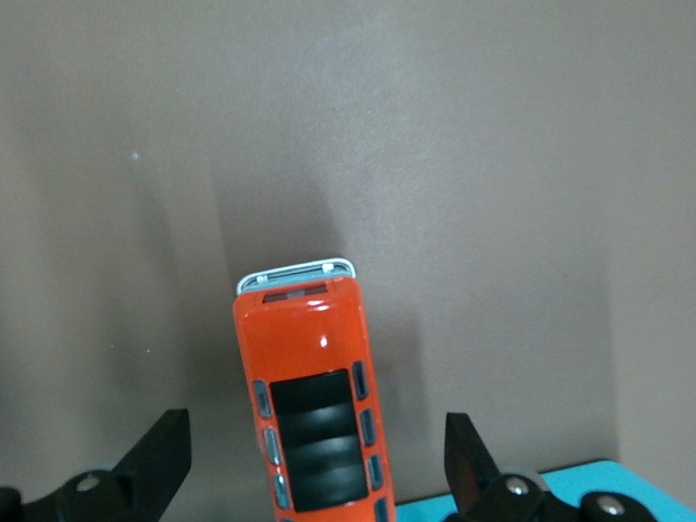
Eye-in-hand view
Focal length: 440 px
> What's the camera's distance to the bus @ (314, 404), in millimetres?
I'd estimate 147 mm.
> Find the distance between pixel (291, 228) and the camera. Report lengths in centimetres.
I'd estimate 19.7 cm.
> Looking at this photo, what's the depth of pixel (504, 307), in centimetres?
21.3 cm or so.
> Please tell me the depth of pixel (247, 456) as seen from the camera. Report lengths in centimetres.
The depth is 20.8 cm.
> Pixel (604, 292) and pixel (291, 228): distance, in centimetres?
16.0 cm or so.
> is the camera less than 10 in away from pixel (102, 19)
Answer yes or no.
yes
